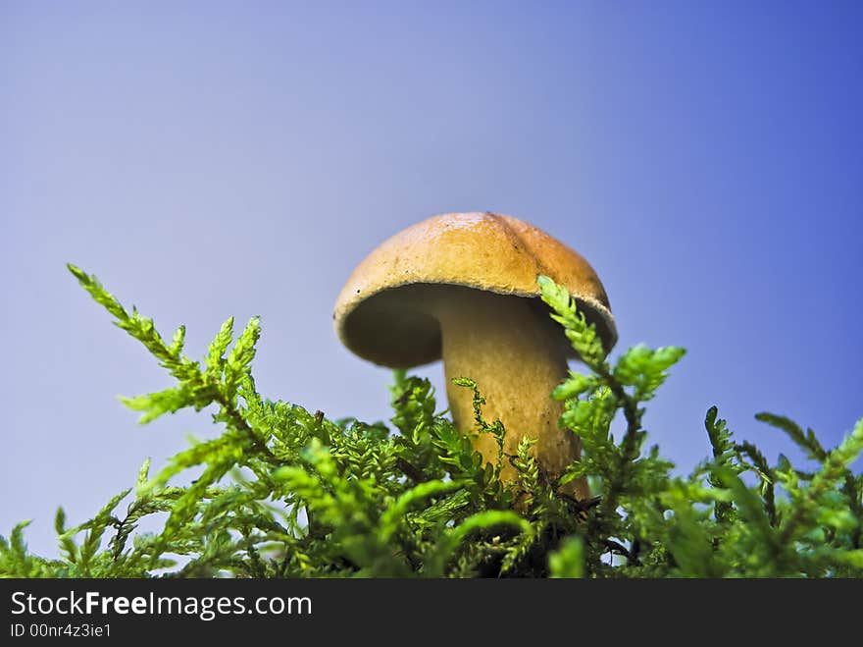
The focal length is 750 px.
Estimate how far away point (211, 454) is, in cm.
5.6
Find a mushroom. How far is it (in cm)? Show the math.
Pixel: (477, 323)
Opposite edges: (382, 242), (588, 492)
Size in pixels = sqrt((588 - 382)**2 + (492 - 242)**2) = 324 px
True size ~ 3.7 cm
Distance from the camera = focal length * true size / size in pixels = 750 * 3.7 / 324 = 8.6 cm
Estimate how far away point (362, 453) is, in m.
0.070
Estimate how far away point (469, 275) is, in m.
0.077
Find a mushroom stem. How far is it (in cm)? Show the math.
Pixel: (509, 378)
Opposite edges: (466, 290), (580, 498)
Size in pixels = sqrt((580 - 466)**2 + (498 - 290)**2) = 237 px
True size ~ 2.8 cm
Distance from the camera = focal length * true size / size in pixels = 750 * 2.8 / 237 = 8.9 cm
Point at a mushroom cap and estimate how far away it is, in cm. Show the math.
Pixel: (450, 269)
Opposite edges: (334, 308), (583, 259)
Size in pixels = sqrt((583 - 334)**2 + (308 - 259)**2) = 254 px
True size ~ 2.8 cm
Distance from the camera = focal length * true size / size in pixels = 750 * 2.8 / 254 = 8.3 cm
